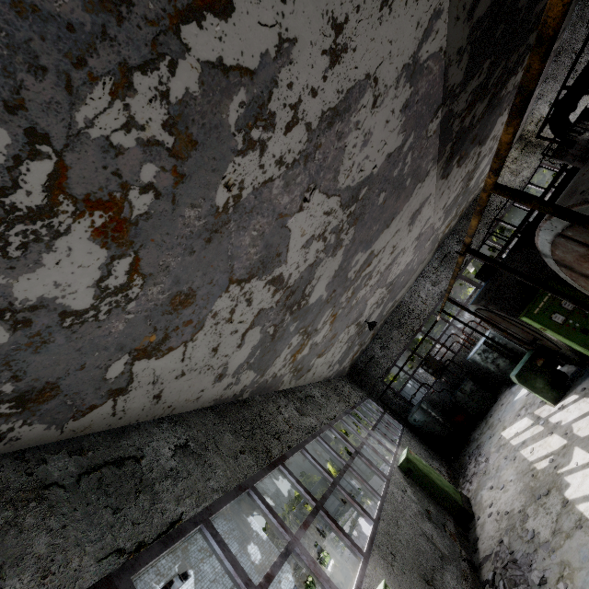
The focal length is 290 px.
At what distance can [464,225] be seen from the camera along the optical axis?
18.2 m

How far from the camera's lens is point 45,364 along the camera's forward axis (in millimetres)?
3248

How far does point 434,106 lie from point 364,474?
52.7m

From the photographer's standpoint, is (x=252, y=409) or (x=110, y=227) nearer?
(x=110, y=227)

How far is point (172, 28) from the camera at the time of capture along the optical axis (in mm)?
2439

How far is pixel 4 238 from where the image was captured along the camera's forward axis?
2383 millimetres

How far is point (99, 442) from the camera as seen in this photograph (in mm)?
4340

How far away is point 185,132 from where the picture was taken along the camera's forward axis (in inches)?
118

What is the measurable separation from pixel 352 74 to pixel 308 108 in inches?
37.6

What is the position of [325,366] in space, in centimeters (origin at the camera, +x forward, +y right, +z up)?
(1329, 139, -326)

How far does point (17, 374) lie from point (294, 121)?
4374 millimetres

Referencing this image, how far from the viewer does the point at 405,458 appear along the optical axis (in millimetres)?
10484

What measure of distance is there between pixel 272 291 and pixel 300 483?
13.9 ft

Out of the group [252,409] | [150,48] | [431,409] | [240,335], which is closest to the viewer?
[150,48]

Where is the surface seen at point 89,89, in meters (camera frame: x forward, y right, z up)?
(2.27, -1.58, 1.58)

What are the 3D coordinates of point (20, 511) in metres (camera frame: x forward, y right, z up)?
(3.10, -2.88, -2.28)

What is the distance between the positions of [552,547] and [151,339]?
8.66 metres

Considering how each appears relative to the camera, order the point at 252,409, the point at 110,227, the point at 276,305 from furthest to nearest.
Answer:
the point at 252,409
the point at 276,305
the point at 110,227

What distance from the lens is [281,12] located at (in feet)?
9.95

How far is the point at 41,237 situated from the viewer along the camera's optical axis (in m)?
2.57

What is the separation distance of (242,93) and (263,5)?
0.76m

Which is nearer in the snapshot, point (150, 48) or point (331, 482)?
point (150, 48)

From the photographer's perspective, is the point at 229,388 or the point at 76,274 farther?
the point at 229,388
